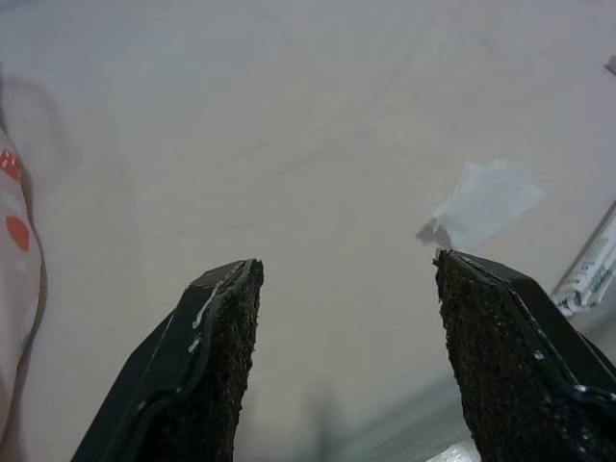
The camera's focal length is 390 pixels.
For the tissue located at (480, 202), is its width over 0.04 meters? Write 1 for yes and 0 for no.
1
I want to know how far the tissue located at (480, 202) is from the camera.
343 millimeters
